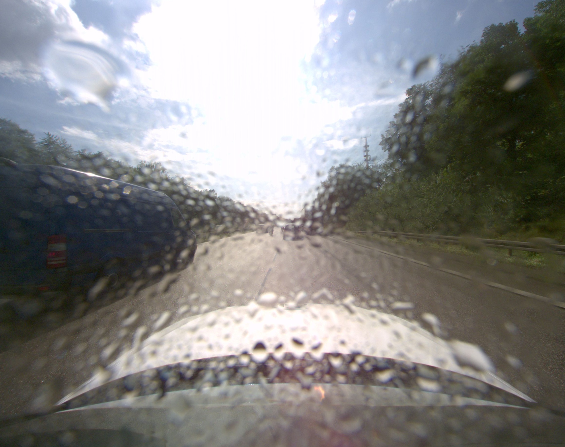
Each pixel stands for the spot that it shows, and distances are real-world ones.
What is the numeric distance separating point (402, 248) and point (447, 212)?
6.01 m

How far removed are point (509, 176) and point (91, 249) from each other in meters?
21.2

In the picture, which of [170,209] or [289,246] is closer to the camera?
[170,209]

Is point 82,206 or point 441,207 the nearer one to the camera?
point 82,206

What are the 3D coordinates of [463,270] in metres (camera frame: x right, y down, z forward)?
(5.60, 1.42, 6.51)

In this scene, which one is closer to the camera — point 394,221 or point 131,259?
point 131,259

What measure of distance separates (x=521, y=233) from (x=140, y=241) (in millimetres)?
16431

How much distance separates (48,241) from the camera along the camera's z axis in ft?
11.8

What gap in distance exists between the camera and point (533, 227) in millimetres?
10114

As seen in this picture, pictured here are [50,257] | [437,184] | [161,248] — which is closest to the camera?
[50,257]

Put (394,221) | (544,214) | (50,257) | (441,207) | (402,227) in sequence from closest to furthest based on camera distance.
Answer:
1. (50,257)
2. (544,214)
3. (441,207)
4. (402,227)
5. (394,221)

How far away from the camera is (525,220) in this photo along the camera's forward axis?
11011mm

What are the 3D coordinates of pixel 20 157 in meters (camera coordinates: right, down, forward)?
(-4.08, -1.01, 3.44)

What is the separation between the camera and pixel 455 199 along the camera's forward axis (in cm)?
1543

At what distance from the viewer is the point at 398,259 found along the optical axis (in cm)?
854

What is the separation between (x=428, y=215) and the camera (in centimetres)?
1684

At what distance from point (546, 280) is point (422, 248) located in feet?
25.1

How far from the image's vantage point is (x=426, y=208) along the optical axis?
18384 mm

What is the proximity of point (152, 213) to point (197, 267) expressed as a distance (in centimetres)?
225

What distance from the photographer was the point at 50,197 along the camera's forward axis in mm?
3668

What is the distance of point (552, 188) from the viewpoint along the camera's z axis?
10.4 meters

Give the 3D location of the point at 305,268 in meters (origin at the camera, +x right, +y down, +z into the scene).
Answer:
(0.79, 1.51, 7.23)

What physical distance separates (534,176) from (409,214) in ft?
29.2
